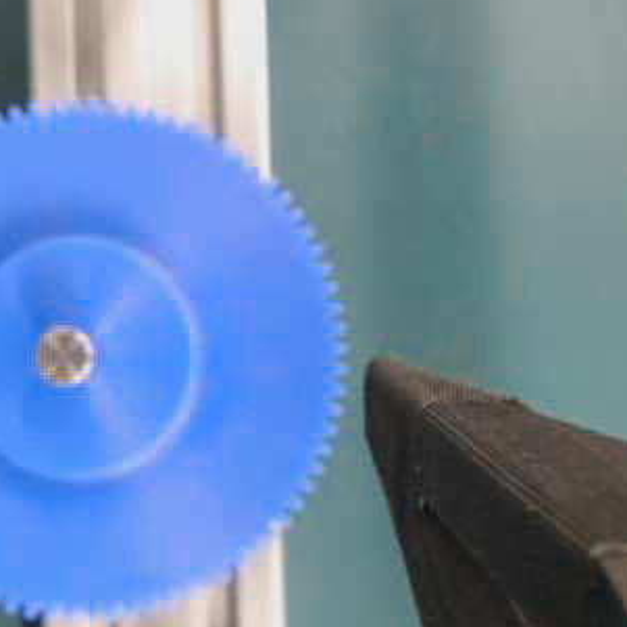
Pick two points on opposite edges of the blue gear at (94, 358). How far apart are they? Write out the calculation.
Actual size ≈ 12.4 cm
Opposite edges: (3, 115), (183, 595)
Size in pixels = √((183 - 3)² + (595 - 115)²) = 513 px
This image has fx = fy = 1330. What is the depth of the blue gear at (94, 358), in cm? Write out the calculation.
Distance from the camera = focal length · actual size / size in pixels = 1330 · 12.4 / 513 = 32.1 cm
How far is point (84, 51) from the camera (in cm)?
34.8
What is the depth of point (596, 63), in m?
0.36
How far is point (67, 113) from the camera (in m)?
0.32
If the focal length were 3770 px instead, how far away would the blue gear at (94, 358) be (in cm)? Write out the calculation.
Distance from the camera = focal length · actual size / size in pixels = 3770 · 12.4 / 513 = 91.1 cm
